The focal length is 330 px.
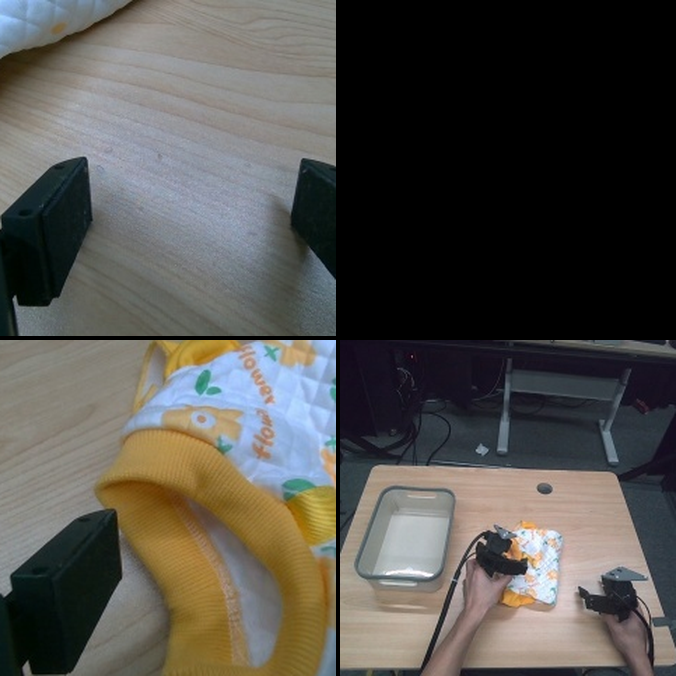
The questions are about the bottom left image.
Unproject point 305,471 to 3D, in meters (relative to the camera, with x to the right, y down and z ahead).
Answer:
(0.052, -0.014, 0.119)

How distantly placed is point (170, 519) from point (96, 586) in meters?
0.05

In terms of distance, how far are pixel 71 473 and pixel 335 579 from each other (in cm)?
12.7

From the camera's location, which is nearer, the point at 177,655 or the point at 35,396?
the point at 177,655

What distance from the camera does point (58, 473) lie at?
166mm

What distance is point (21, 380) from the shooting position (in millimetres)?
194

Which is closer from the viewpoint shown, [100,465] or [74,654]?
[74,654]

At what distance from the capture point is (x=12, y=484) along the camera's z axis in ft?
0.54

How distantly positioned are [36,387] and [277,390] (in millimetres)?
131

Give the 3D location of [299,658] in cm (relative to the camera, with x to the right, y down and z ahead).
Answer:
(3.6, 4.2, 8.6)

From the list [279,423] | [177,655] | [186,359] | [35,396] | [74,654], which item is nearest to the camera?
[74,654]

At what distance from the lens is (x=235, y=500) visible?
115mm

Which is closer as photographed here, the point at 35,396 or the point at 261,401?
the point at 261,401

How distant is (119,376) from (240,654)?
0.16 m

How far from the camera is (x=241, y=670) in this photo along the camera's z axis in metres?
0.10

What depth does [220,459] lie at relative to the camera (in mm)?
119

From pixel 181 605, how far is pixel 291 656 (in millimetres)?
45

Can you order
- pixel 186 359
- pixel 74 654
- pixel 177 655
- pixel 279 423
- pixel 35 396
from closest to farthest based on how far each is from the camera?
pixel 74 654
pixel 177 655
pixel 279 423
pixel 186 359
pixel 35 396

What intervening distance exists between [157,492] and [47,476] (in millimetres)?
64

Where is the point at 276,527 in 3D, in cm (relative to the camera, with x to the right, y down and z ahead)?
(3.7, 0.7, 10.9)

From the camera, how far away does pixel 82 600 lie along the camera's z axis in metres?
0.08

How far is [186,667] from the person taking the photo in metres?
0.10

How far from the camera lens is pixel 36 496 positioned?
160 mm
